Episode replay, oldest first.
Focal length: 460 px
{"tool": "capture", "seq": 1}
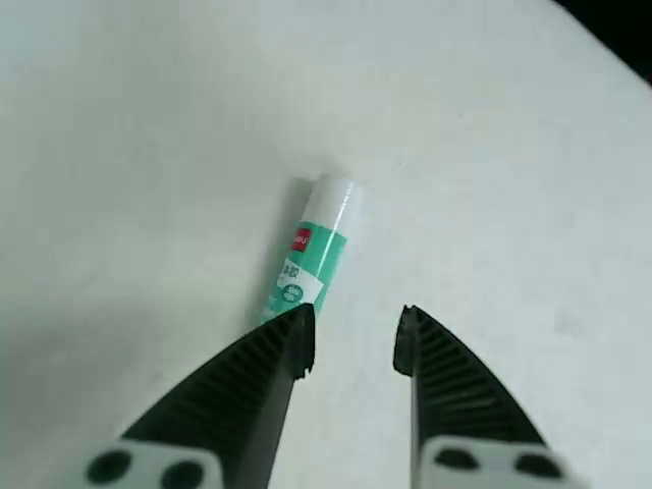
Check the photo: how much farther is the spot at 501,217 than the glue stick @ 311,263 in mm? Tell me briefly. It's 48 mm farther away.
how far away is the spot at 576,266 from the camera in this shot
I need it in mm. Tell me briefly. Around 258 mm.
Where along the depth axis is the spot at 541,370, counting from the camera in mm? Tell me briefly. The depth is 241 mm.
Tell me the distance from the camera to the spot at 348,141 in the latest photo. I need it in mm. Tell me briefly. About 214 mm.
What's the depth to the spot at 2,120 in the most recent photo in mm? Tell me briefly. 180 mm from the camera.
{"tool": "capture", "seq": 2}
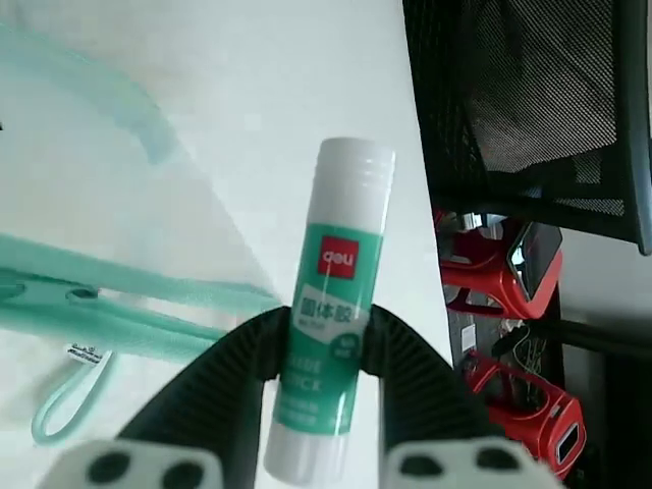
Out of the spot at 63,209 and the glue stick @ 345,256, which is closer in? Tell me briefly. It's the glue stick @ 345,256.
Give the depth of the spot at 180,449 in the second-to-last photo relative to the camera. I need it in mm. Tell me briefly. I'd estimate 79 mm.
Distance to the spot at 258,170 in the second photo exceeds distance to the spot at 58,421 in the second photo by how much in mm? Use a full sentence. The spot at 258,170 in the second photo sits 77 mm further back.
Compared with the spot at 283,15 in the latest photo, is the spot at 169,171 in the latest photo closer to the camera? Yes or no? Yes
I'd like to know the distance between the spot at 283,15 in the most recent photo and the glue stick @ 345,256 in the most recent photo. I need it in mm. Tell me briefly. Close to 327 mm.
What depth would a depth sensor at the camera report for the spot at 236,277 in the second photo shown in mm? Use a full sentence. The camera is 378 mm from the spot at 236,277 in the second photo shown.
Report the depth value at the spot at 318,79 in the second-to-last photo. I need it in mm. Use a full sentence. The camera is 214 mm from the spot at 318,79 in the second-to-last photo.
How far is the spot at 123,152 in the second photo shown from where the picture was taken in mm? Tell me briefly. Close to 306 mm.
